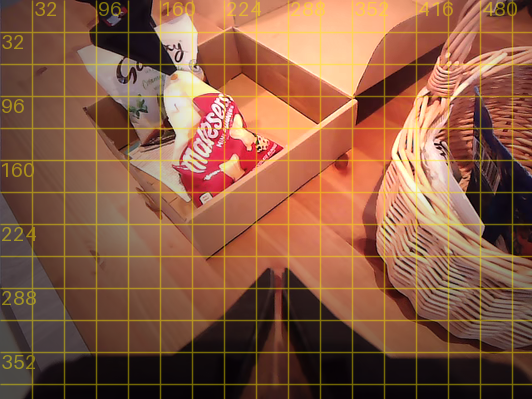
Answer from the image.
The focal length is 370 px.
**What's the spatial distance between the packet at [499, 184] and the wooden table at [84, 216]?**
382 mm.

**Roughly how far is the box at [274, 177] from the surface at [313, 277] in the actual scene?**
97 mm.

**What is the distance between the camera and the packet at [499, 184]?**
224 mm.

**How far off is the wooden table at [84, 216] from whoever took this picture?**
405 mm.

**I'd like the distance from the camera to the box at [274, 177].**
347 mm.

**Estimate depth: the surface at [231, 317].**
94 mm.

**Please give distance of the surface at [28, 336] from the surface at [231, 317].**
327 mm.

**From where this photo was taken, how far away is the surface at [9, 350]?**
317 mm.

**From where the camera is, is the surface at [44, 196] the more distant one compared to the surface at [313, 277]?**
Yes.

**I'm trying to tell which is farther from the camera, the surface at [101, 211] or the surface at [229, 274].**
The surface at [101, 211].

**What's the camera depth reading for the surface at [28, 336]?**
333 mm.

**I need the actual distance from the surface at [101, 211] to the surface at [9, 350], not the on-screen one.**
150 mm.

